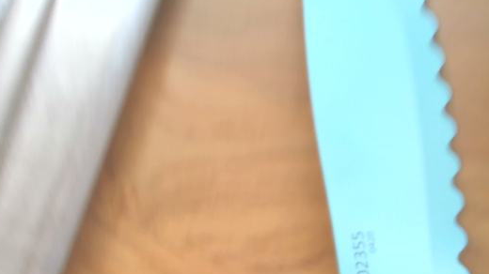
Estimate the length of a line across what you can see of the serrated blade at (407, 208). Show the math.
Actual span: about 3.7 cm
Opposite edges: (331, 218), (463, 202)
Apparent span = sqrt((463 - 331)^2 + (218 - 202)^2) = 133 px
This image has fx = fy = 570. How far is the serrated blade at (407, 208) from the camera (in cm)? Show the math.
Depth = focal length * actual span / apparent span = 570 * 3.7 / 133 = 15.9 cm
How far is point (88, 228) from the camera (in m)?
0.169
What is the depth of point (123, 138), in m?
0.169
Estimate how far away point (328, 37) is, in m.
0.158
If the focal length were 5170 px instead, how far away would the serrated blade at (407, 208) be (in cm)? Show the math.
Depth = focal length * actual span / apparent span = 5170 * 3.7 / 133 = 143.8 cm
